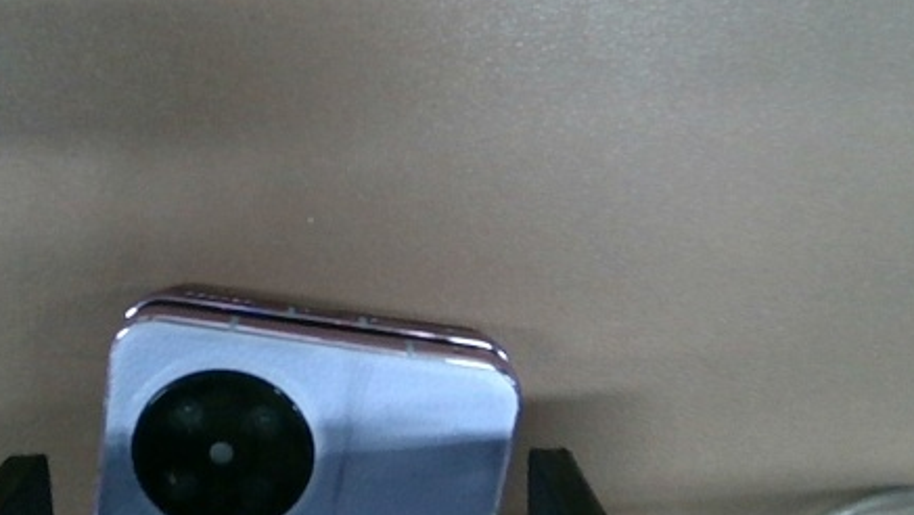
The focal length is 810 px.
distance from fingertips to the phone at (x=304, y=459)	2.1 cm.
